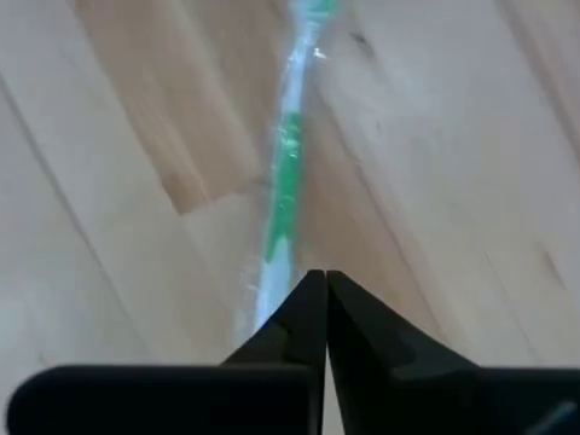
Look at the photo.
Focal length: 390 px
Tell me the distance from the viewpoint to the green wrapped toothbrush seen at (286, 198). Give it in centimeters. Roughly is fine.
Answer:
About 16 cm from the camera.
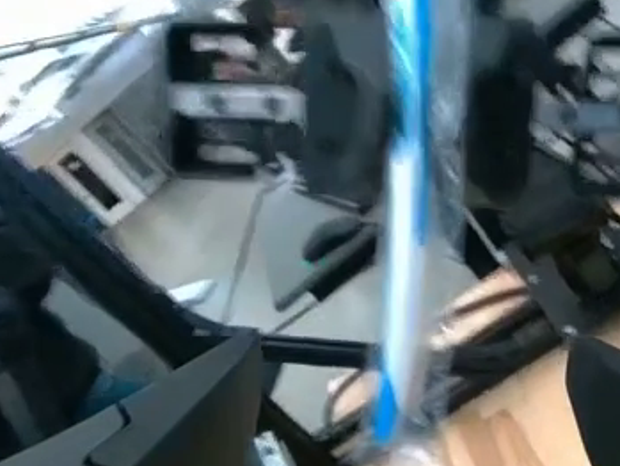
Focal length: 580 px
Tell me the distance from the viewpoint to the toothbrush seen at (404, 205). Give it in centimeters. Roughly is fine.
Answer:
About 13 cm from the camera.
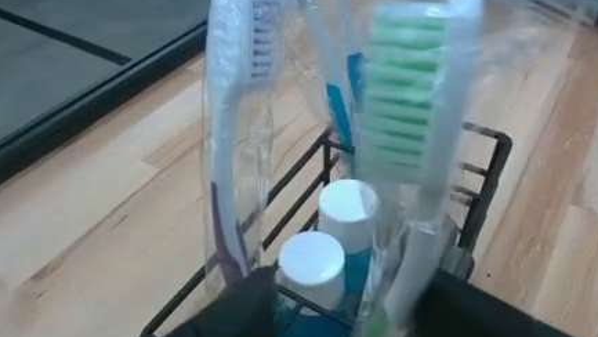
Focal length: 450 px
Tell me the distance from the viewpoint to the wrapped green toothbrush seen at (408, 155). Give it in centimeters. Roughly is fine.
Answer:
About 8 cm from the camera.
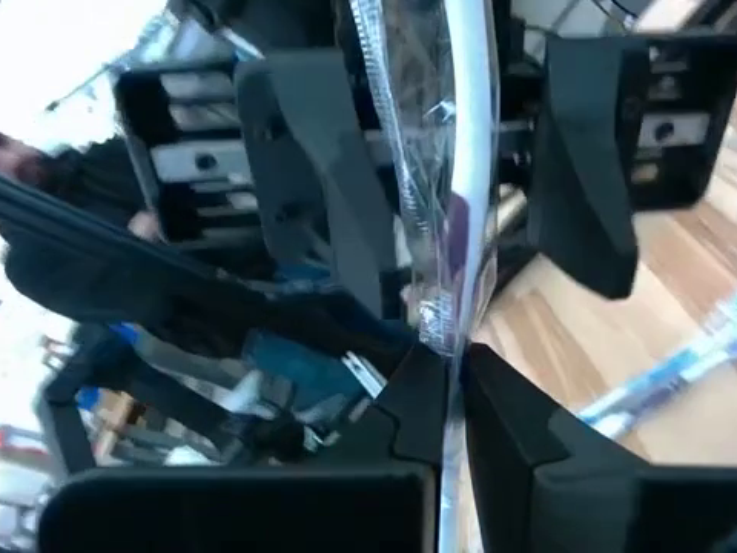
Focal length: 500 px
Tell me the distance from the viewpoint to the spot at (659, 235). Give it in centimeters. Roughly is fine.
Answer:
About 43 cm from the camera.
